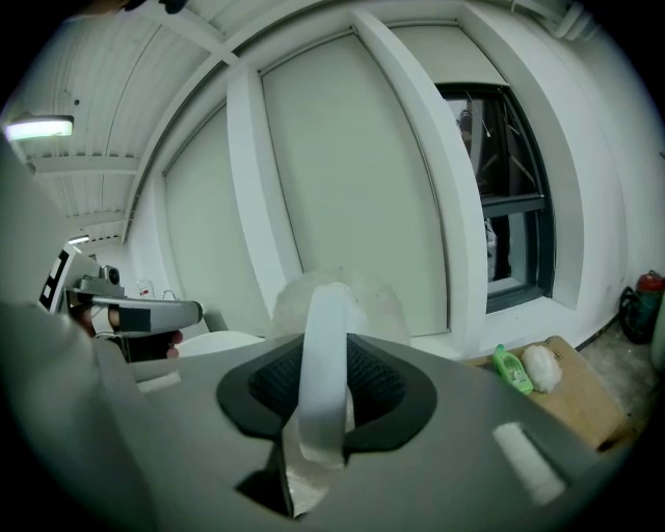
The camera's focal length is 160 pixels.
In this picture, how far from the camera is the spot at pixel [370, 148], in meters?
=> Looks like 0.692 m.
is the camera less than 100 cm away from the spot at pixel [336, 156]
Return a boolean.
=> true
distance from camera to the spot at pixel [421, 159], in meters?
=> I'd say 0.627 m.
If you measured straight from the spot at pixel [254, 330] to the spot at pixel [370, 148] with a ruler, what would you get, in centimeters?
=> roughly 158.0 cm
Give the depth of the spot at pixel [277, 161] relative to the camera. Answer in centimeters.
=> 86.8 cm, roughly.
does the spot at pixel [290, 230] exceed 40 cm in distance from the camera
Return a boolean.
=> true
